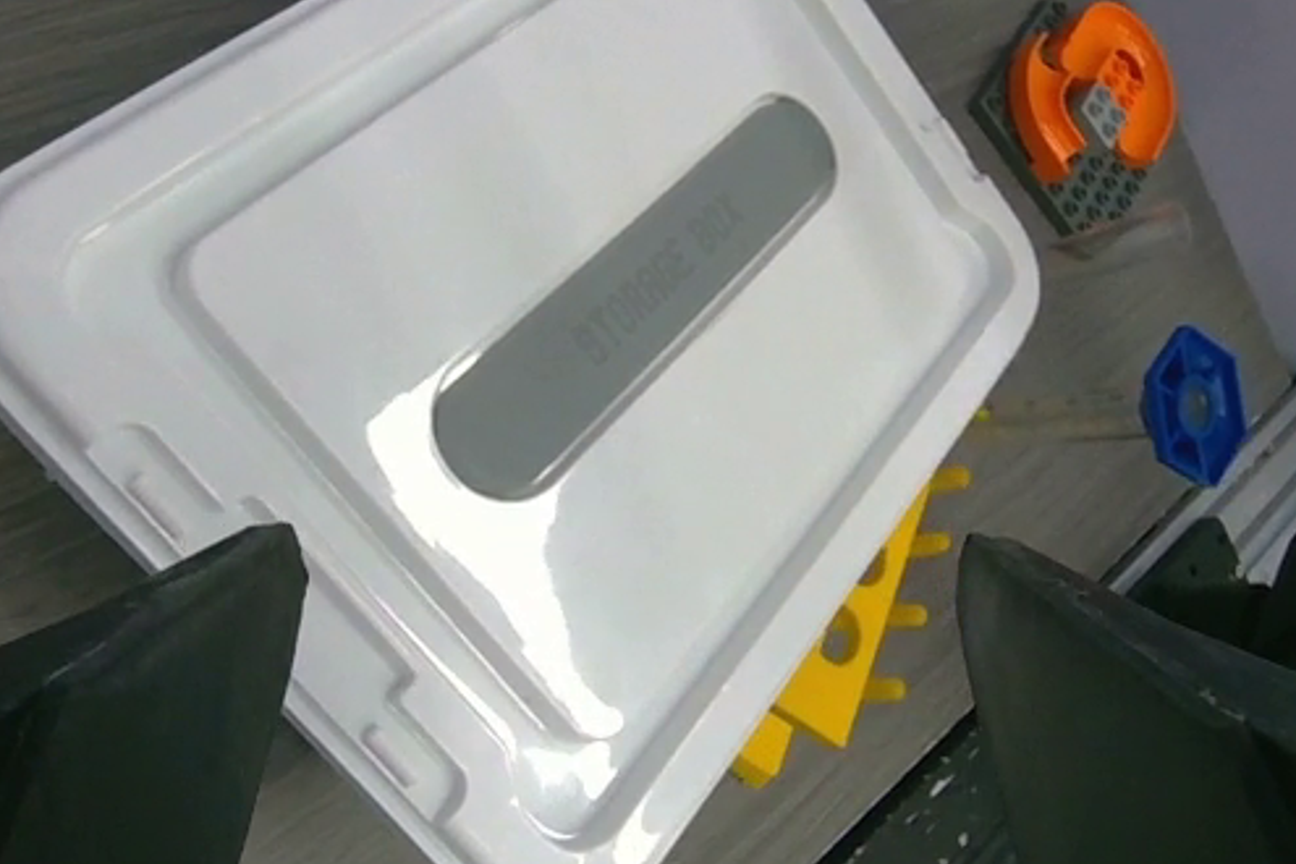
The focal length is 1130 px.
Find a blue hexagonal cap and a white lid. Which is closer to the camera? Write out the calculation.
Blue hexagonal cap: pixel (1195, 399), depth: about 40.3 cm
White lid: pixel (524, 284), depth: about 28.3 cm
Depths: 28.3 < 40.3
Answer: white lid
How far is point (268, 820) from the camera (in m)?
0.370
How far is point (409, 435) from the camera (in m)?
0.258
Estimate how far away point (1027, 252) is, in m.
0.398
